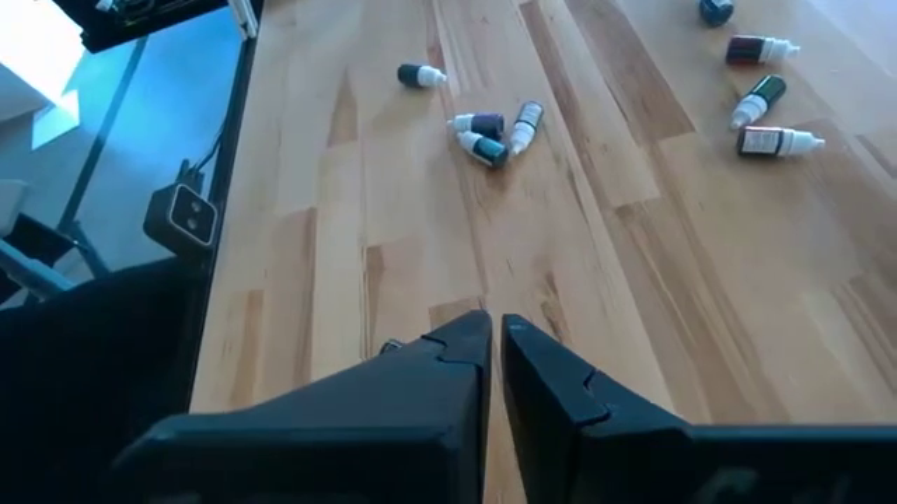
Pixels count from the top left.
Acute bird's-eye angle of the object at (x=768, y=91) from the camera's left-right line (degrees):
41
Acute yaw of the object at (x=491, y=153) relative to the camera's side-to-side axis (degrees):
39
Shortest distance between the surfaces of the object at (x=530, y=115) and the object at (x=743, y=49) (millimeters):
152
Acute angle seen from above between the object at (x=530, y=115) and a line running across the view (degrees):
61
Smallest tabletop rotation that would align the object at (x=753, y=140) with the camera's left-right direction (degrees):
13
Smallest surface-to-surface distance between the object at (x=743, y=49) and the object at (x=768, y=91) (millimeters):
31
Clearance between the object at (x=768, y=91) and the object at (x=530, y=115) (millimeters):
136
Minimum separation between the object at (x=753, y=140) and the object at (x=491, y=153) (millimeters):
160
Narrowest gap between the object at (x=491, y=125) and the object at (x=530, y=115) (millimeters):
11
